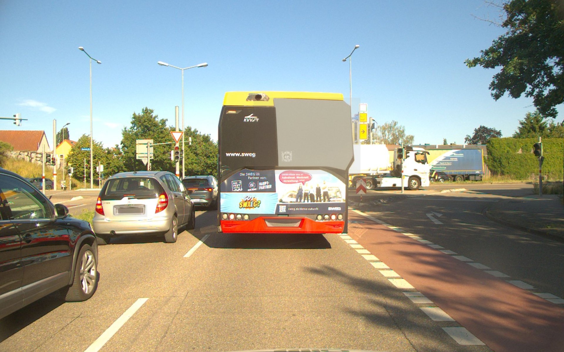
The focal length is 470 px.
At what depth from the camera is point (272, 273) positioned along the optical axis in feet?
29.2

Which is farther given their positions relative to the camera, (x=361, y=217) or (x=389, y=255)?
(x=361, y=217)

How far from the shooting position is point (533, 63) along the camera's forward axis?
12431 mm

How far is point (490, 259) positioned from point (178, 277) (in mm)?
5665

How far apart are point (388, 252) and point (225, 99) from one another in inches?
169

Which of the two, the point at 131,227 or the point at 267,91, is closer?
the point at 267,91

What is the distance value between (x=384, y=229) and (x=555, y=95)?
7.44 meters

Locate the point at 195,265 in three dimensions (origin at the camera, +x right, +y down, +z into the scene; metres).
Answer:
(-1.53, 1.47, 7.95)

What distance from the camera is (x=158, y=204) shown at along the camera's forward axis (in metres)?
10.6

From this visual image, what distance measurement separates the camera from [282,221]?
362 inches

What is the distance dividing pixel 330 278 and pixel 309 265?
3.34ft

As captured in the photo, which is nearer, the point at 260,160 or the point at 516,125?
the point at 260,160

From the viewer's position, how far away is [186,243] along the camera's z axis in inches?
414

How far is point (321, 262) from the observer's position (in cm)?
834

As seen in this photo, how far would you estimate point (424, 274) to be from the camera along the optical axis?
24.2ft

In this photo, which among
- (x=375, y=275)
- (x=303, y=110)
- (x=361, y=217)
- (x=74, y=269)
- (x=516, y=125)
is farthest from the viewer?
(x=516, y=125)

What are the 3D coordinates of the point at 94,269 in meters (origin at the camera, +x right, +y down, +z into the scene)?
(-2.50, 1.19, 6.17)

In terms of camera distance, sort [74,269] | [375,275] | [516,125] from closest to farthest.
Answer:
[74,269], [375,275], [516,125]

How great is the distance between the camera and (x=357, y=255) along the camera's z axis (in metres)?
9.07

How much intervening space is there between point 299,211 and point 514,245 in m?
5.08

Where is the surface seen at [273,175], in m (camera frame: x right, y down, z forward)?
(-0.25, 0.05, 9.18)

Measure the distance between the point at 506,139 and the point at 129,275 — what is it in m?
67.9

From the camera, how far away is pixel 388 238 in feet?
37.7
